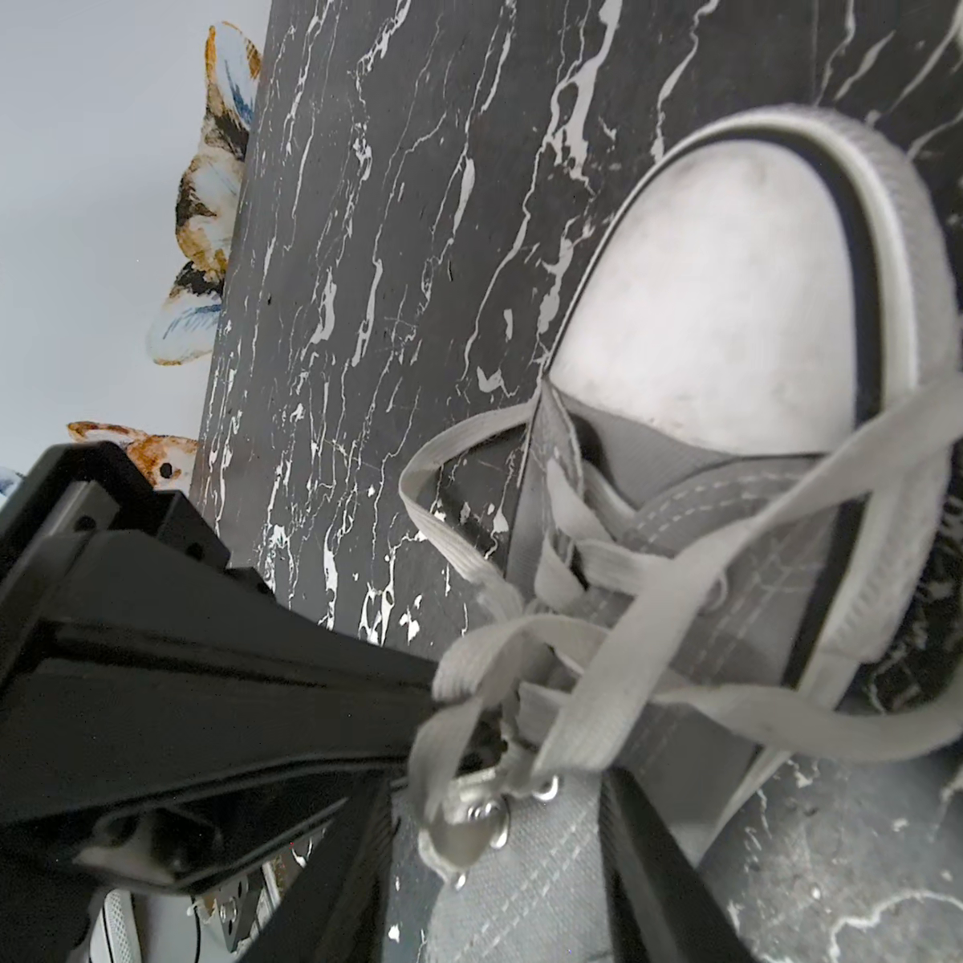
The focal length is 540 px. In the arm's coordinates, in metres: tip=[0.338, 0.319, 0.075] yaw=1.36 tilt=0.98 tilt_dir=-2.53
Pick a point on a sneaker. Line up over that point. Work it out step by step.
Sneaker: pixel (747, 416)
Spot straight below the gripper: (526, 799)
Error right in the image ≈ 0.034 m
Error up in the image ≈ 0.060 m
Image right, in the arm's axes = (cos(yaw), sin(yaw)) = (cos(1.36), sin(1.36)) = (0.209, 0.978)
Image up, in the arm's axes = (-sin(yaw), cos(yaw)) = (-0.978, 0.209)
Move = error right × image right + error up × image up = 0.034 × (0.209, 0.978) + 0.060 × (-0.978, 0.209) = (-0.052, 0.046) m
New position = tip + move = (0.338, 0.319) + (-0.052, 0.046) = (0.286, 0.365) m
Distance to move = √((-0.052)² + 0.046²) = 0.069 m
Lined up before moving (within 0.02 m)? 0.069 ≥ 0.02, so no
